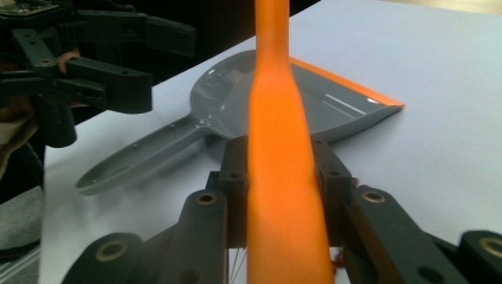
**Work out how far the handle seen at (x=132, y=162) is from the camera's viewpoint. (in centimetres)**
19.8 centimetres.

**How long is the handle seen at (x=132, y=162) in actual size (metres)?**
0.098 metres.

